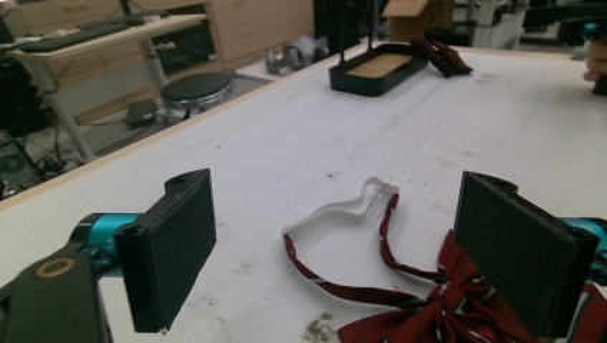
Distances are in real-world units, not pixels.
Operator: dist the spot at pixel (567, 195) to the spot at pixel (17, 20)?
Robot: 258.0 cm
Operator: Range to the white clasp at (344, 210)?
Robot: 25.3 cm
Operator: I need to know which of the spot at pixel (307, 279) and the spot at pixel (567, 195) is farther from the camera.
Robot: the spot at pixel (567, 195)
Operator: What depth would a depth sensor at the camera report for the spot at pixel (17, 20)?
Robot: 179.1 cm
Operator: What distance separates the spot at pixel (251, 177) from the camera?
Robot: 32.6 cm
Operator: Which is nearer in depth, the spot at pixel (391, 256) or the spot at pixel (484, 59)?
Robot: the spot at pixel (391, 256)
